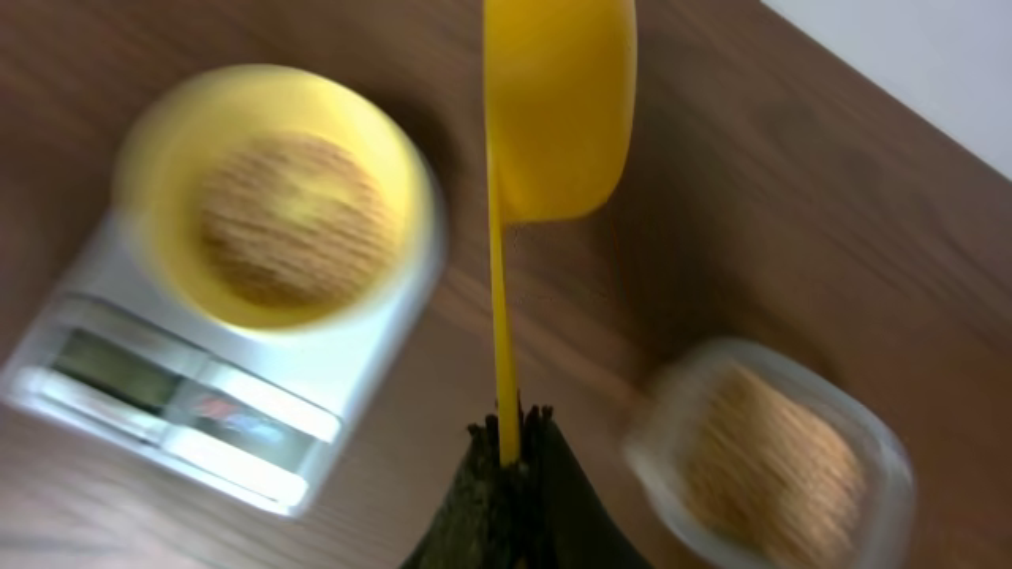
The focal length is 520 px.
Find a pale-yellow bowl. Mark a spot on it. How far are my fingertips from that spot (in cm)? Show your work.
Where the fingertips would meet: pixel (499, 470), depth ~ 9.5 cm
Pale-yellow bowl: pixel (244, 101), depth ~ 23.5 cm
Forward = object depth - fingertip depth = 23.5 - 9.5 = 14.0 cm
Right of the fingertips ~ -11.8 cm
Down from the fingertips ~ -11.8 cm
Distance = sqrt(forward**2 + right**2 + down**2) = sqrt(14.0**2 + (-11.8)**2 + (-11.8)**2) = 21.8 cm
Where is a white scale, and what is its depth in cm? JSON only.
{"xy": [233, 403], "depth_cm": 26.9}
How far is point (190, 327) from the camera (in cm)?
26.5
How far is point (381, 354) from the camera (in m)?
0.310
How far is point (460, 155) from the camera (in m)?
0.337
